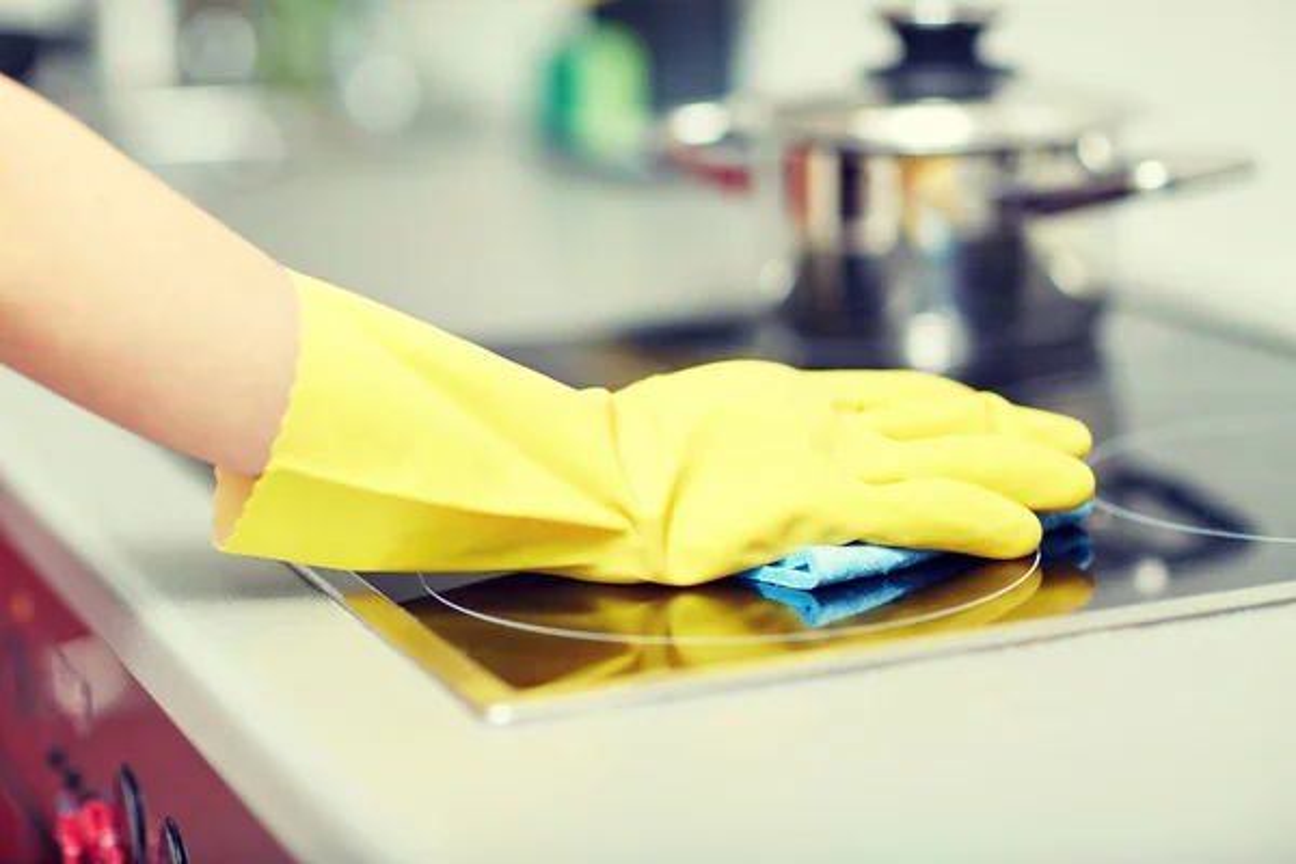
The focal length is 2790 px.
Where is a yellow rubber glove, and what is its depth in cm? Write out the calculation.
Pixel: (625, 465)
Endpoints: (223, 478), (1091, 478)
Size in the image = 1091 - 223 = 868 px
Actual size ≈ 27.4 cm
Distance = focal length * actual size / size in the image = 2790 * 27.4 / 868 = 88.1 cm
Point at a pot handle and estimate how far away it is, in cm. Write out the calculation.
Pixel: (1124, 184)
Endpoints: (1003, 206), (1251, 160)
Size in the image = sqrt((1251 - 1003)^2 + (206 - 160)^2) = 252 px
Actual size ≈ 10.3 cm
Distance = focal length * actual size / size in the image = 2790 * 10.3 / 252 = 114.0 cm
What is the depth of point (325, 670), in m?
0.817
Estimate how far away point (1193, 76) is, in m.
1.358
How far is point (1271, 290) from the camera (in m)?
1.313
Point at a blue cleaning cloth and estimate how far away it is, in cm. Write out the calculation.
Pixel: (867, 558)
Endpoints: (737, 575), (1091, 510)
Size in the image = sqrt((1091 - 737)^2 + (575 - 510)^2) = 360 px
Actual size ≈ 11.4 cm
Distance = focal length * actual size / size in the image = 2790 * 11.4 / 360 = 88.3 cm
